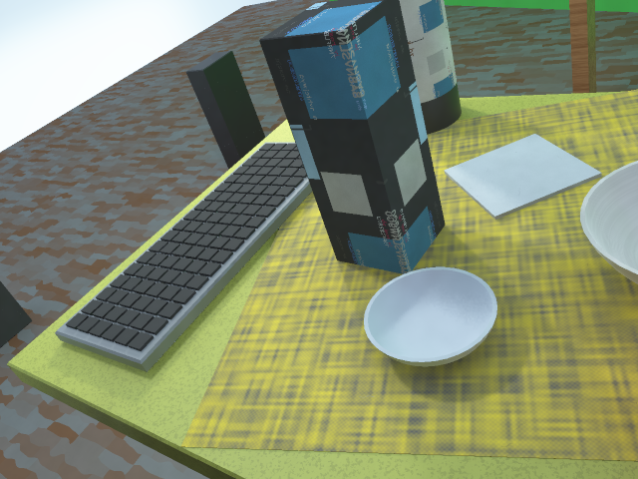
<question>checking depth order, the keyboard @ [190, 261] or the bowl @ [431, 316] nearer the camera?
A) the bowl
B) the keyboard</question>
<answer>A) the bowl</answer>
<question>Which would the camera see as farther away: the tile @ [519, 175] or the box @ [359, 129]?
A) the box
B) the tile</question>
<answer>B) the tile</answer>
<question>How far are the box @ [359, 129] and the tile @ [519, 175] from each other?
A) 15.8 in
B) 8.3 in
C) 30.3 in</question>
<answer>B) 8.3 in</answer>
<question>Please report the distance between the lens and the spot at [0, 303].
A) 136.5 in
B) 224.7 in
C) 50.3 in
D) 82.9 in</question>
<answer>D) 82.9 in</answer>
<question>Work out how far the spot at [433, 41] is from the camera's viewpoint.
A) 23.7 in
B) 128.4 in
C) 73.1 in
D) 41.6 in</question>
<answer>A) 23.7 in</answer>
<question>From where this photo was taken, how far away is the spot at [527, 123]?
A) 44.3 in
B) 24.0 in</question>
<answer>B) 24.0 in</answer>
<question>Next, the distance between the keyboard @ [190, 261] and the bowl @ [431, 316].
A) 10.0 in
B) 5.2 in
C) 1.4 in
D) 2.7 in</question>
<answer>A) 10.0 in</answer>
